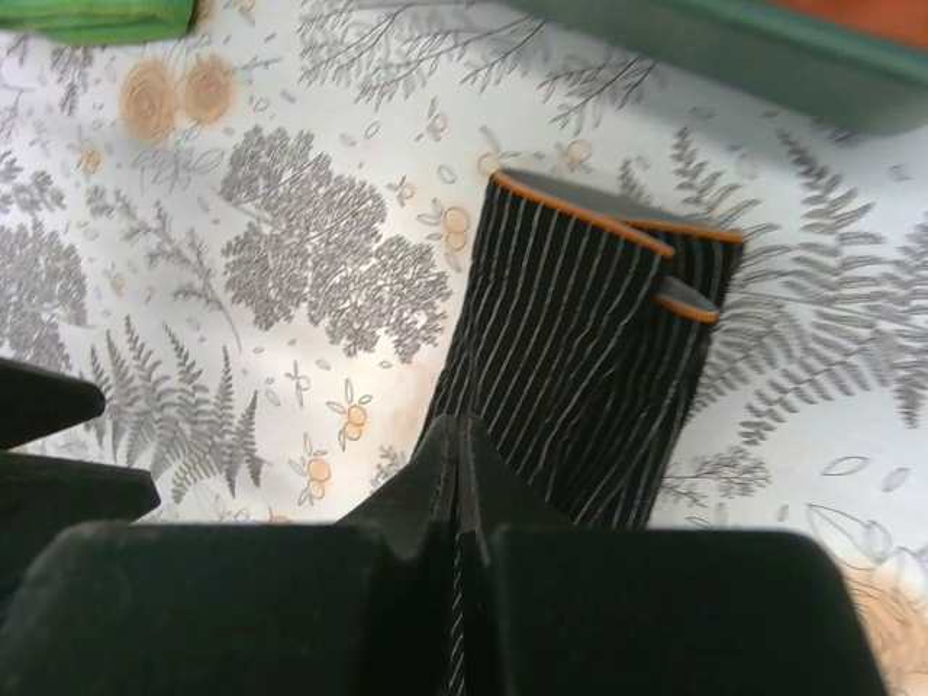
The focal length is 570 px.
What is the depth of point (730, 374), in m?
0.19
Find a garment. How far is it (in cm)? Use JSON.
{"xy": [84, 22], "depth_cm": 27.1}
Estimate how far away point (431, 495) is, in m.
0.09
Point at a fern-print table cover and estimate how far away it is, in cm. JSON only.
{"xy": [239, 203], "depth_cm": 26.3}
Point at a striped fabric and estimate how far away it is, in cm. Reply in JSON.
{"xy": [595, 297], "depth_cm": 17.4}
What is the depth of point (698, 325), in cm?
16.7
